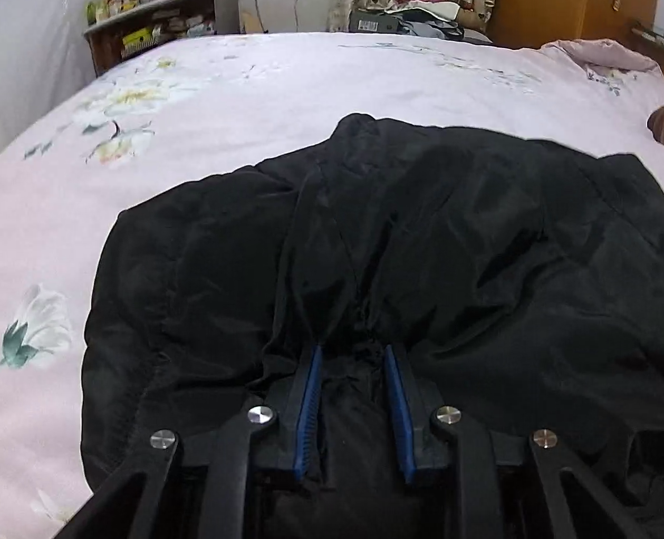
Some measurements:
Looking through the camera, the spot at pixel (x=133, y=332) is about 12 cm away.
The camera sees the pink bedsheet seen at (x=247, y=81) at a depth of 38 cm.
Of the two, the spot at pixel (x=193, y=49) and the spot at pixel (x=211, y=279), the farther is the spot at pixel (x=193, y=49).
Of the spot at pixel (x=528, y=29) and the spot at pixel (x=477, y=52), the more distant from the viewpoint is the spot at pixel (x=528, y=29).
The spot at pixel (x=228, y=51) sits 55 cm from the camera.
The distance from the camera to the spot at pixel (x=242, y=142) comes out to 26 cm.
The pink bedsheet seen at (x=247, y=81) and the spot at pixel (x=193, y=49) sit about 40 cm from each other.
